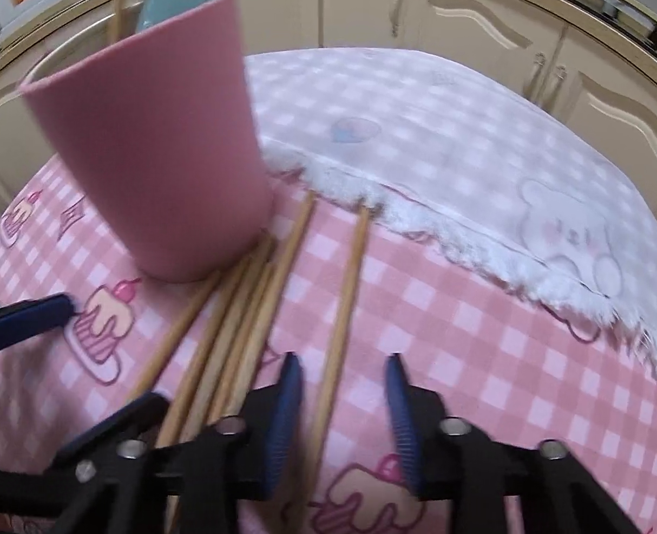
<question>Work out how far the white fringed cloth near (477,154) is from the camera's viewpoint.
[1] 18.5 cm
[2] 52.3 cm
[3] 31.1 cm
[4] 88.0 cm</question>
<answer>1</answer>
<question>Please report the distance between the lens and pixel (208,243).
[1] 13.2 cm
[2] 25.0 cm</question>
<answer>1</answer>
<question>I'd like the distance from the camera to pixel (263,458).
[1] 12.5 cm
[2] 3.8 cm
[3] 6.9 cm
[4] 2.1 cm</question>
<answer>3</answer>
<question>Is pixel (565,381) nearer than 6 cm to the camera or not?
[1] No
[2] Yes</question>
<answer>1</answer>
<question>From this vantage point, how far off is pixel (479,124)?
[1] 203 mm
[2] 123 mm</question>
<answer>1</answer>
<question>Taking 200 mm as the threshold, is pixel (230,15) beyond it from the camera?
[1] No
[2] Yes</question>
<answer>1</answer>
